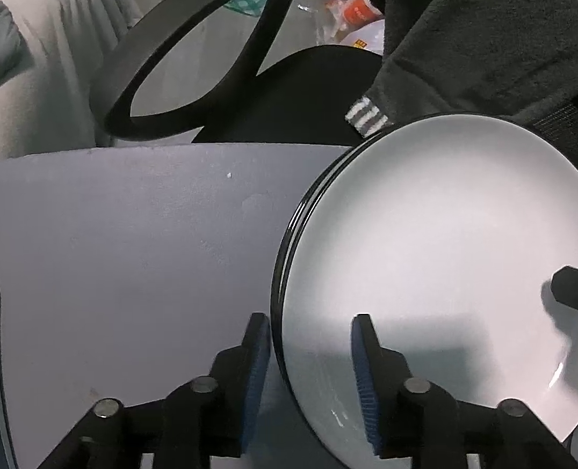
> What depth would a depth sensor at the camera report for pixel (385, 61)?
about 35.6 centimetres
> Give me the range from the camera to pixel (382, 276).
about 12.2 centimetres
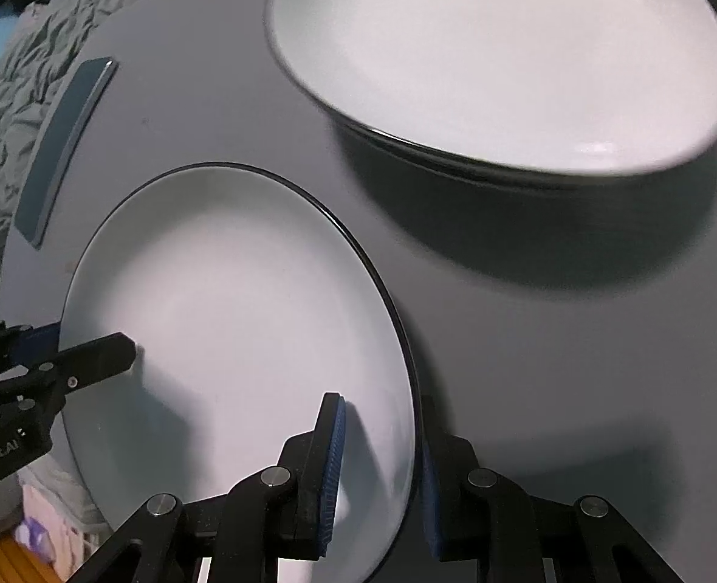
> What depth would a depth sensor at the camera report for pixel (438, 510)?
about 6.7 centimetres
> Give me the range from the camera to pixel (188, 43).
about 18.0 centimetres
